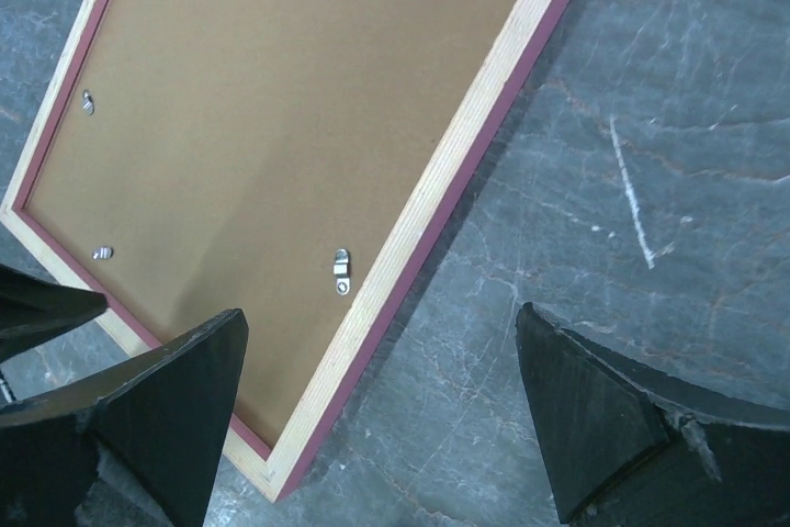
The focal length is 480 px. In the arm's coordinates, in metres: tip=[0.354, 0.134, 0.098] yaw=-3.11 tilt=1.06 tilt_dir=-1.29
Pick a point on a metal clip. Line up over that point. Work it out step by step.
Metal clip: at (340, 269)
Going straight down, the gripper lands at: (458, 319)
Gap right in the image ≈ -0.061 m
Gap up in the image ≈ 0.026 m
Image right, in the arm's axes = (cos(yaw), sin(yaw)) = (cos(-3.11), sin(-3.11)) = (-1.000, -0.032)
Image up, in the arm's axes = (-sin(yaw), cos(yaw)) = (0.032, -1.000)
Move = gap right * image right + gap up * image up = -0.061 * (-1.000, -0.032) + 0.026 * (0.032, -1.000) = (0.062, -0.024) m
New position = tip + move = (0.354, 0.134) + (0.062, -0.024) = (0.416, 0.110) m
Distance to move = sqrt(0.062^2 + (-0.024)^2) = 0.066 m
Already lined up (within 0.02 m)? 0.066 >= 0.02, so no
